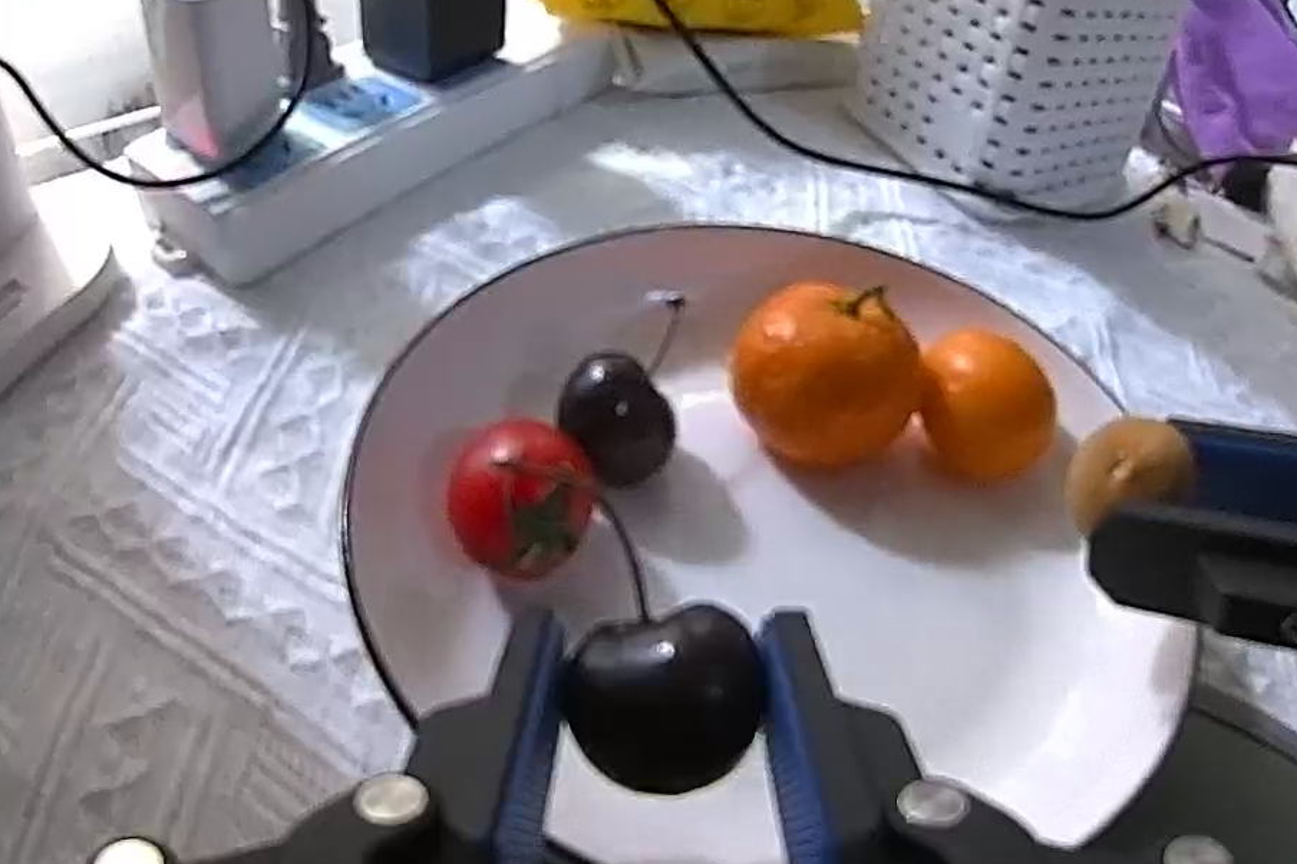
### Relative to the power strip, is steering to the left a move toward or away from it?
toward

### To describe the smaller orange located at (986, 405) compared to the white perforated basket located at (1017, 43) in real life, which word is inaccurate, smaller or bigger?
bigger

### If you edit the photo so the dark cherry located at (663, 714) and the smaller orange located at (986, 405) trade places, would the dark cherry located at (663, 714) then be on the left or right of the smaller orange located at (986, 405)?
right

### To describe the red tomato located at (521, 494) compared to the white perforated basket located at (1017, 43) in real life, which word is accurate, bigger or smaller?
smaller

### Which way does the smaller orange located at (986, 405) slide in the picture if it's pulled toward the dark cherry located at (663, 714), right or left?
left

### Rejecting the object shown lower in the frame, which of the dark cherry located at (663, 714) or the power strip would be chosen?
the power strip

